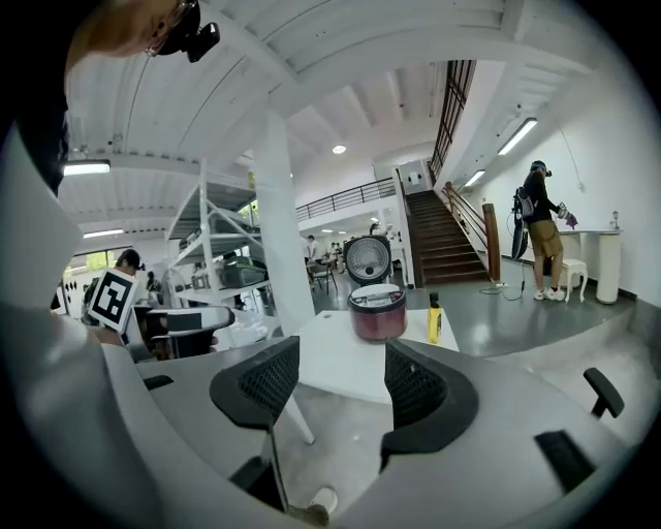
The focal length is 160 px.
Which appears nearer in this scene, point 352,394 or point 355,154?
point 352,394

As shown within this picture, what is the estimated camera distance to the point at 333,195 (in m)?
6.472

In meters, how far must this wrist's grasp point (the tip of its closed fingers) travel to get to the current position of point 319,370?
0.547

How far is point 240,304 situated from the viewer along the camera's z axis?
353.8 cm

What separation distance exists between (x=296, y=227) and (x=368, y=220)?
5321 millimetres

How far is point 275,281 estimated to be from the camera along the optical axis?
1.208 meters

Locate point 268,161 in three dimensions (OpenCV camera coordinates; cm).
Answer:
(-57.7, -84.2, 108.9)

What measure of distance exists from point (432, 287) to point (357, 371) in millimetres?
2506

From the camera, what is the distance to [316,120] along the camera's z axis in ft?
13.630

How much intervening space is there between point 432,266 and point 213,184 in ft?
11.496

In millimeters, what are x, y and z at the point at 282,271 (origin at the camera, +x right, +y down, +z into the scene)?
(-430, 60, 1169)

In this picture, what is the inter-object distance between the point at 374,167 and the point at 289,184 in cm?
580.0

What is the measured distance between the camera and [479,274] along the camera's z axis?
216.9cm

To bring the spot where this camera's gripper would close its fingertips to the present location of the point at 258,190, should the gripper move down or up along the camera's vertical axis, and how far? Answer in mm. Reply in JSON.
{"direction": "up", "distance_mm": 667}

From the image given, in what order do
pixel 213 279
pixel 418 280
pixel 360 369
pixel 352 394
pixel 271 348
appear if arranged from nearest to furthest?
pixel 271 348 → pixel 352 394 → pixel 360 369 → pixel 213 279 → pixel 418 280

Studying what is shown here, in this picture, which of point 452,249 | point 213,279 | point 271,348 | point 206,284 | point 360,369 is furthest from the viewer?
point 452,249

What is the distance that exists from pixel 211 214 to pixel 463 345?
7.407 feet

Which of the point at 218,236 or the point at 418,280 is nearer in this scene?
the point at 218,236

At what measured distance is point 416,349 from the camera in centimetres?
7.1

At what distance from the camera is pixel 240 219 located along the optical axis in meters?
1.138

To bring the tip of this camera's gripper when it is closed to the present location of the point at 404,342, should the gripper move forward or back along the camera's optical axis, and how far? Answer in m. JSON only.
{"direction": "back", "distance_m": 0.024}

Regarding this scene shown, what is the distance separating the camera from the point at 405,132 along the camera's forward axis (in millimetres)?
4675

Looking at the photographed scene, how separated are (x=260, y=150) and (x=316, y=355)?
5.189 ft

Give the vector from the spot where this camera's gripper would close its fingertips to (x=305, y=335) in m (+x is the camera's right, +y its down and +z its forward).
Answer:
(-0.173, 0.343, 0.699)

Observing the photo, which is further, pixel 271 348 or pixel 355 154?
pixel 355 154

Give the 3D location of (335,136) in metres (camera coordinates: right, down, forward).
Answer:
(-0.109, -4.986, 5.136)

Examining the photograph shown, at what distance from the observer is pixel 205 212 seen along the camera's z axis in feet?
2.676
